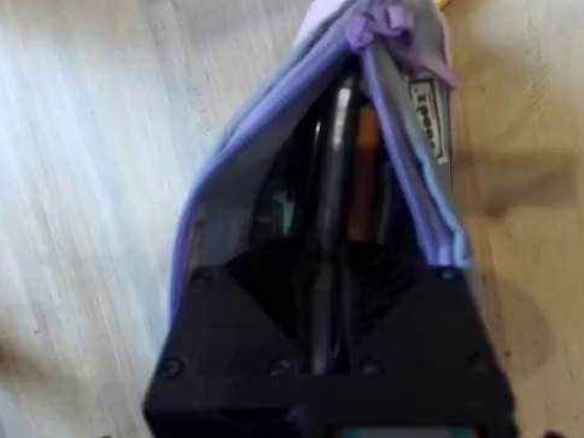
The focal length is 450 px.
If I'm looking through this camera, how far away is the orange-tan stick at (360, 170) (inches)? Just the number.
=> 7.1
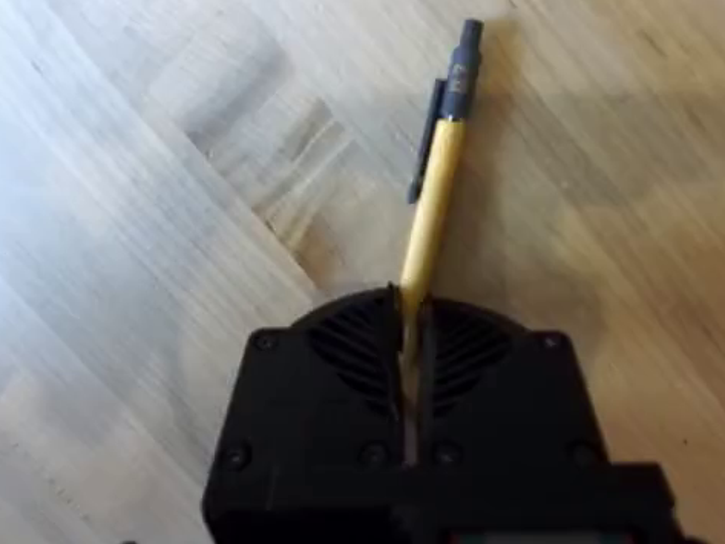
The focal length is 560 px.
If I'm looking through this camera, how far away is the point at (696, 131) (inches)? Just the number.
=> 7.4
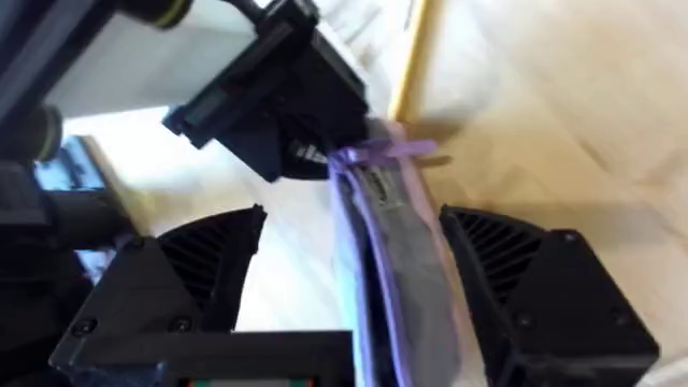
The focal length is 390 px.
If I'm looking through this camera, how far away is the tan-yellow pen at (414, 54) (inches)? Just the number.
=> 13.5
